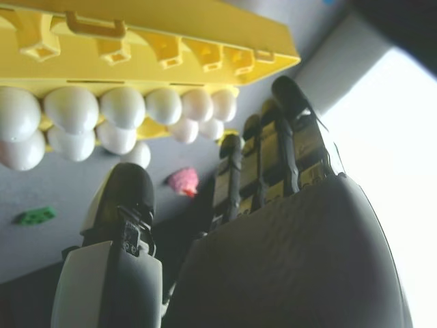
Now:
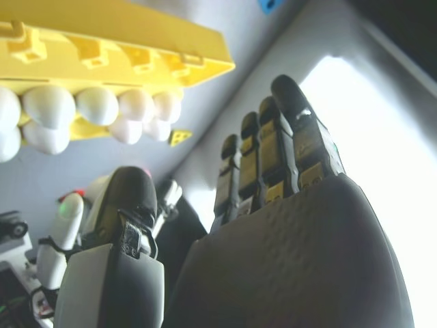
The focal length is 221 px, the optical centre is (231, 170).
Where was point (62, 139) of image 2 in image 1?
[131, 139]
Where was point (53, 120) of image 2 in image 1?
[126, 120]
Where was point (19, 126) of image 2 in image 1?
[95, 126]
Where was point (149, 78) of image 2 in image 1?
[212, 77]
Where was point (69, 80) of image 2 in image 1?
[141, 81]
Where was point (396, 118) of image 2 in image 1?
out of view
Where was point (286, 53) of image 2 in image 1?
[343, 45]
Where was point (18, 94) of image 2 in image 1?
[97, 96]
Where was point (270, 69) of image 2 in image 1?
[323, 63]
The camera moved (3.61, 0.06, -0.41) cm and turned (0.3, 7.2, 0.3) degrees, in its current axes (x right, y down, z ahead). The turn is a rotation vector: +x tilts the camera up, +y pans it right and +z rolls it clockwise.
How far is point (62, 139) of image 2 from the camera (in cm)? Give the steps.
Match in image 1: (131, 139)
Lens distortion: small
Corrected for the turn = (131, 139) rotated by (-0.3, -7.2, -0.3) degrees = (95, 139)
Disparity in x = 95 - 62 = 33 px
Pixels from centre = 95 - 231 = -136 px
Depth = (focal length * move right - pixels from centre * move ahead) / disparity = (221 * 3.61 - (-136) * (-0.41)) / 33 = (797.81 - 55.76) / 33 = 742.05 / 33 = 22.5 cm
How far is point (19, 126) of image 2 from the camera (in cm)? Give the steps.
Match in image 1: (95, 126)
Lens distortion: too large to triangulate
Estimated depth: about 20.5 cm
